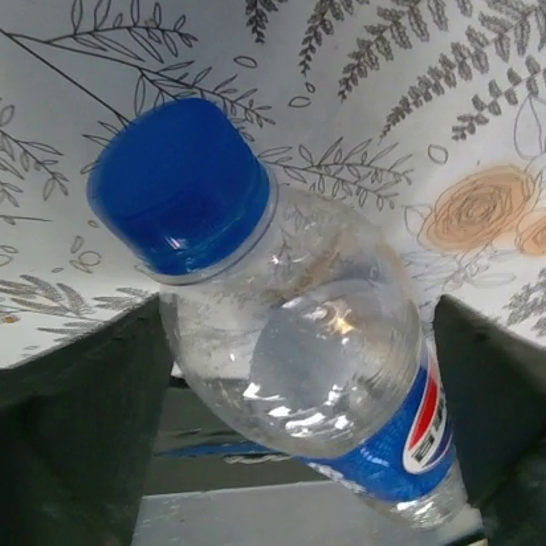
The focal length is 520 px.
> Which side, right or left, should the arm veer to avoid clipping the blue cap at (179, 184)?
right
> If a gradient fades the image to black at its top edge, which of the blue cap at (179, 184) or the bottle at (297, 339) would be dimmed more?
the blue cap
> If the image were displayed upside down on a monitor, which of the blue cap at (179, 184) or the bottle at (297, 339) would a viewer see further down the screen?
the blue cap
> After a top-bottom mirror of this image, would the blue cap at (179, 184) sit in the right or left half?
left
